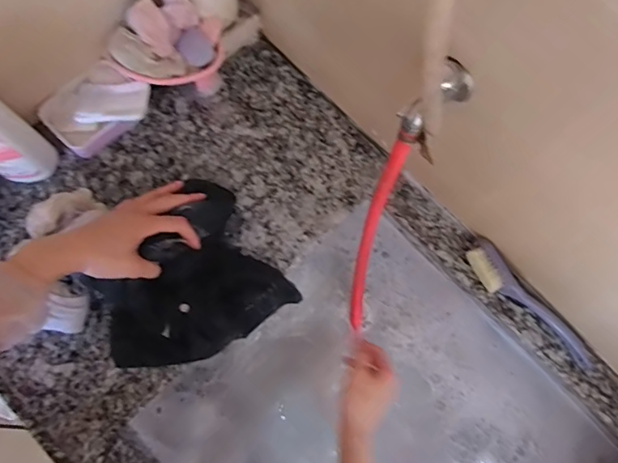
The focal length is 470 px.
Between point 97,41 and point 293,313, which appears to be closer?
point 97,41

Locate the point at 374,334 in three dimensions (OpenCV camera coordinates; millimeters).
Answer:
(107, 168, 762)

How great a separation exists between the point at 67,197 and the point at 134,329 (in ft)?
0.667

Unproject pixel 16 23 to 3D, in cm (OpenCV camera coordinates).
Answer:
(-35.2, -25.0, 57.4)

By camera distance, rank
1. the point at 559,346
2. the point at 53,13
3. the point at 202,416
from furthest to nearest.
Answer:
1. the point at 202,416
2. the point at 559,346
3. the point at 53,13

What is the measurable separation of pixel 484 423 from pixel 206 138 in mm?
619

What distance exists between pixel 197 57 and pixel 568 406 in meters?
0.783

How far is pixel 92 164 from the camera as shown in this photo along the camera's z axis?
0.680m

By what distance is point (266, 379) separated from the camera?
73.5 cm

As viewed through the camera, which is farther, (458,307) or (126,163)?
(458,307)

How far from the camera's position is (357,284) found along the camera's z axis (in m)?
0.734

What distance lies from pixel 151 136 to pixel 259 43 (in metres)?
0.224

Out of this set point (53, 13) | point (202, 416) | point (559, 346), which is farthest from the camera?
point (202, 416)

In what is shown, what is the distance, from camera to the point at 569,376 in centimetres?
64.4

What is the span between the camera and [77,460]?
588 millimetres

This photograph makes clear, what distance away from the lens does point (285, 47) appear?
0.753 m

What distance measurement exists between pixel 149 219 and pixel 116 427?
27.5 centimetres

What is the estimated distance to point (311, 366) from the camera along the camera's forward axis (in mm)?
726

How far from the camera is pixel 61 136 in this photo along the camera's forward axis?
0.675 meters

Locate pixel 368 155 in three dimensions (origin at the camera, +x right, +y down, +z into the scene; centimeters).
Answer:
(8.9, -11.4, 70.6)

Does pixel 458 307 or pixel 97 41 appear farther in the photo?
pixel 458 307

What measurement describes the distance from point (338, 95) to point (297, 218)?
10.40 inches

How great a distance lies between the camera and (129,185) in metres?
0.679
